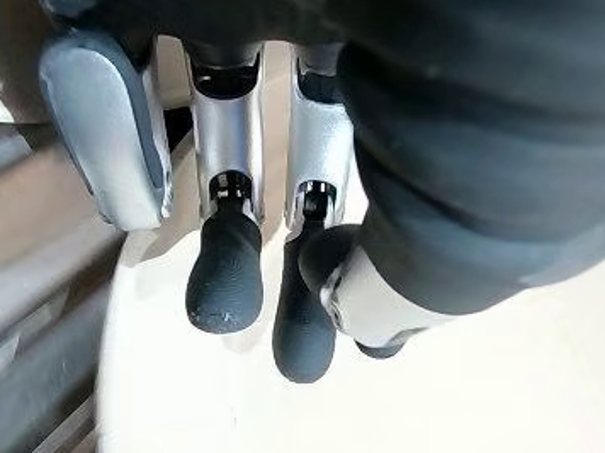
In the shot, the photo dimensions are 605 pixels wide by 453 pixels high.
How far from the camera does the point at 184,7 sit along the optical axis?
0.085m

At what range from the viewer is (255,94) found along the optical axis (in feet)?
0.441

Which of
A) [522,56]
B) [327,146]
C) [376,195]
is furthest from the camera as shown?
[327,146]

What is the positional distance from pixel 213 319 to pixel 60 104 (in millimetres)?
50

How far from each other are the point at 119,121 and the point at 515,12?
0.066 metres

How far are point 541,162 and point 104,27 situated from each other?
2.75 inches

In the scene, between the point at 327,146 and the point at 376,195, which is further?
the point at 327,146

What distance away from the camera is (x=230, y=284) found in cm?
11.2

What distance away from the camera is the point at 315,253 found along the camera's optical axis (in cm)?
11.6

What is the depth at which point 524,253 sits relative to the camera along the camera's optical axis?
7.2 centimetres

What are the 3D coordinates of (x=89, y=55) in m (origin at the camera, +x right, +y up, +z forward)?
(-0.034, 0.027, 0.088)

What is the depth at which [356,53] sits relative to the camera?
71 mm

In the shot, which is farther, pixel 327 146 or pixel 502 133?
pixel 327 146

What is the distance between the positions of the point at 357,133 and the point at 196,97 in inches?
2.49

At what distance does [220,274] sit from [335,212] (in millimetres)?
44

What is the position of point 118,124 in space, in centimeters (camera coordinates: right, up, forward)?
(-3.2, 1.8, 9.4)

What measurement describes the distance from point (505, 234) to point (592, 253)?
1.3cm

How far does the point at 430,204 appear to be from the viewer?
0.238 feet

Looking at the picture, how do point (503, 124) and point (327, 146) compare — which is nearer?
point (503, 124)

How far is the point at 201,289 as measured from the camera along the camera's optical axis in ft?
0.366

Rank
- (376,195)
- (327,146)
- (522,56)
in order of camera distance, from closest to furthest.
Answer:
(522,56) → (376,195) → (327,146)

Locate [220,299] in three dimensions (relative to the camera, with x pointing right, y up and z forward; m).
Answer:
(-0.017, -0.015, 0.110)

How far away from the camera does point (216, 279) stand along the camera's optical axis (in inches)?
4.41
